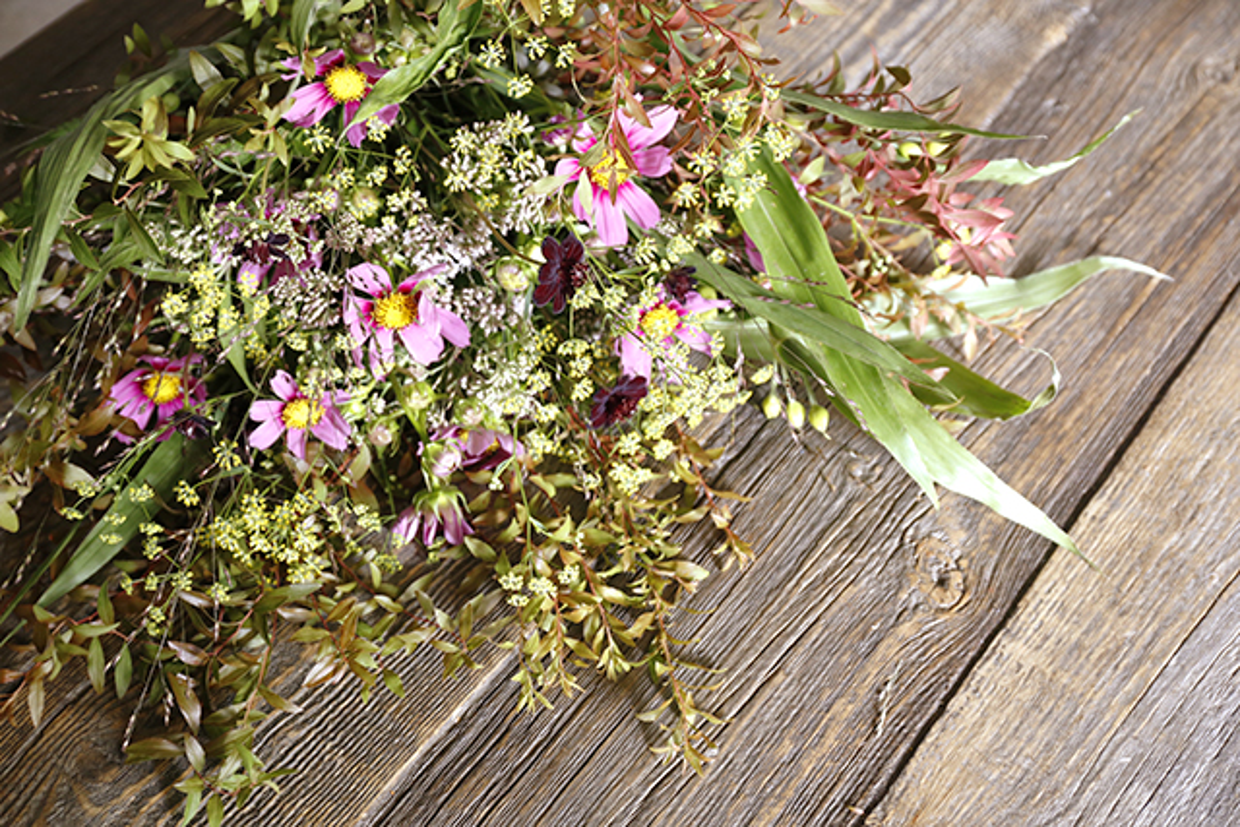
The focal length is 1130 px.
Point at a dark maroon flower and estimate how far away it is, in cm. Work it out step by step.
Position in the image: (560, 272)
Edges: (551, 306), (570, 237)
Size in pixels = √((570 − 551)² + (306 − 237)²) = 72 px
Actual size ≈ 3.5 cm
Distance = focal length × actual size ÷ size in pixels = 1130 × 3.5 ÷ 72 = 54.9 cm
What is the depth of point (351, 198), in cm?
55.9
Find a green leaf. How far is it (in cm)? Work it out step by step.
Position in the image: (857, 378)
Edges: (752, 165), (1078, 552)
Size in pixels = √((1078 − 752)² + (552 − 165)²) = 506 px
Actual size ≈ 26.5 cm
Distance = focal length × actual size ÷ size in pixels = 1130 × 26.5 ÷ 506 = 59.2 cm
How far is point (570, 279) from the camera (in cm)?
55.3
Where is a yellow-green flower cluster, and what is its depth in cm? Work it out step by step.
Position in the image: (274, 535)
Edges: (210, 525), (326, 543)
Size in pixels = √((326 − 210)² + (543 − 525)²) = 117 px
Actual size ≈ 5.9 cm
Distance = focal length × actual size ÷ size in pixels = 1130 × 5.9 ÷ 117 = 57.0 cm
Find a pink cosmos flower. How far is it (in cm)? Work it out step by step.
Position in the image: (620, 177)
Edges: (595, 231), (655, 107)
Size in pixels = √((655 − 595)² + (231 − 107)²) = 138 px
Actual size ≈ 6.7 cm
Distance = focal length × actual size ÷ size in pixels = 1130 × 6.7 ÷ 138 = 54.9 cm
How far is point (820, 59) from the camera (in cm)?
79.6
